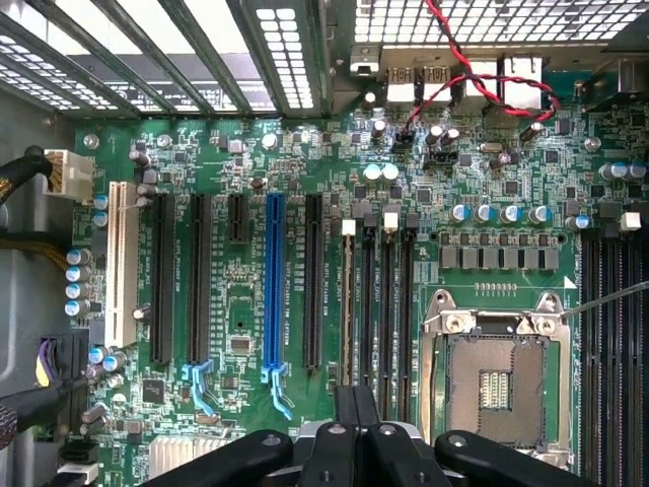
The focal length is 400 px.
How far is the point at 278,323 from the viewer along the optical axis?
0.206m

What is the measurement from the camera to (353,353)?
0.696 ft

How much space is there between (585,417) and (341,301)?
140mm

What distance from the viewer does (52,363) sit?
186mm

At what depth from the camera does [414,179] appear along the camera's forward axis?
0.704 feet

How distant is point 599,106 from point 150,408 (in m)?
0.287

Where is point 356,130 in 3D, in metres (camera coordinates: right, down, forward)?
(0.018, -0.064, 0.217)

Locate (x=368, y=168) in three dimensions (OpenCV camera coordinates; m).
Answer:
(0.023, -0.041, 0.208)

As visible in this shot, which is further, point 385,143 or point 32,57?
point 385,143

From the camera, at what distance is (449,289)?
212mm

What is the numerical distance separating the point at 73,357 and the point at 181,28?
17.1 cm

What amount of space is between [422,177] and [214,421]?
6.84 inches

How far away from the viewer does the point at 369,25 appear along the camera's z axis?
0.167 m

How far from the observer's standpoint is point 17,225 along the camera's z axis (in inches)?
7.69

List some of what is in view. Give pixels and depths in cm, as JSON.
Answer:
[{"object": "bare CPU socket", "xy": [496, 375], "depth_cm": 20.9}, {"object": "ram", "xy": [348, 304], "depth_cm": 20.9}]

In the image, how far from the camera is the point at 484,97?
0.620 feet
